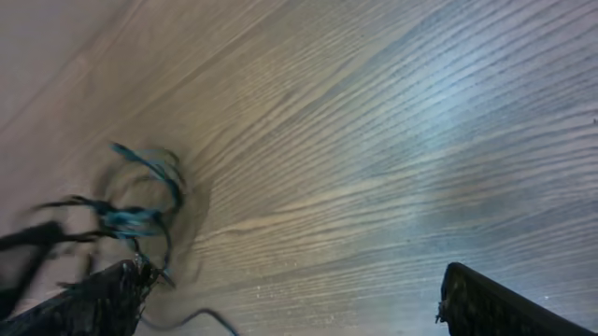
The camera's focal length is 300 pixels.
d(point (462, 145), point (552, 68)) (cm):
8.6
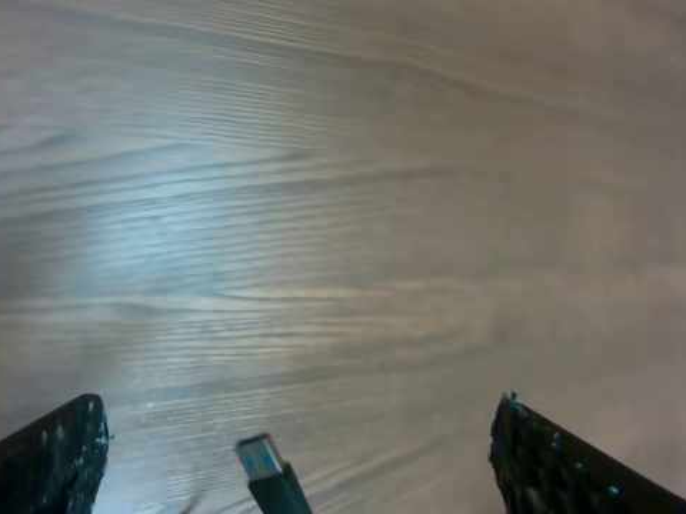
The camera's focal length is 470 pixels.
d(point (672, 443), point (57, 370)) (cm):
80.6
